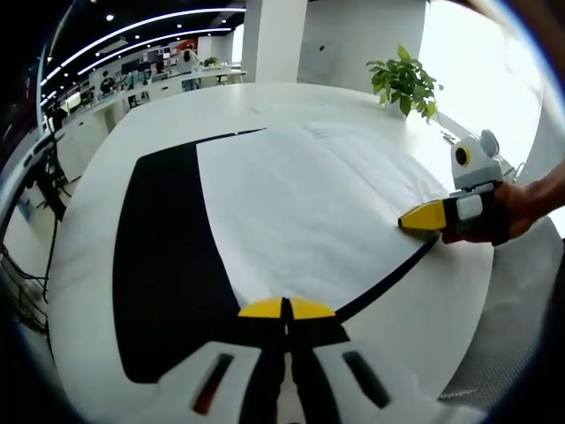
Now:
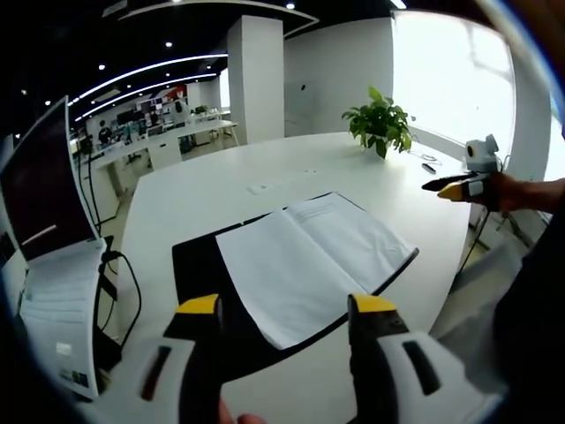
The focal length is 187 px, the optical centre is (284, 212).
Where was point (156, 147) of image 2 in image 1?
[158, 90]
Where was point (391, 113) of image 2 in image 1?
[419, 76]
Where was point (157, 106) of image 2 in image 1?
[164, 55]
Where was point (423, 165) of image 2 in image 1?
[444, 137]
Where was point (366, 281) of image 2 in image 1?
hidden
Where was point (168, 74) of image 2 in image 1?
[179, 26]
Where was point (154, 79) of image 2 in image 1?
[165, 30]
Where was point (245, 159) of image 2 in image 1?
[252, 90]
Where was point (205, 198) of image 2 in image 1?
[196, 114]
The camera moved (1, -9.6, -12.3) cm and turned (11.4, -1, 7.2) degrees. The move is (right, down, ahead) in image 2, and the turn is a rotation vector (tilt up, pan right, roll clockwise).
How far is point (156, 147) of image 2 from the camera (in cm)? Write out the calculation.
Same point in image 1: (158, 90)
Lens distortion: too large to triangulate
Estimated depth ≈ 174.6 cm
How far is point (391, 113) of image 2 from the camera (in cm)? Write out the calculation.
Same point in image 1: (419, 76)
Lens distortion: too large to triangulate
Estimated depth ≈ 75.3 cm
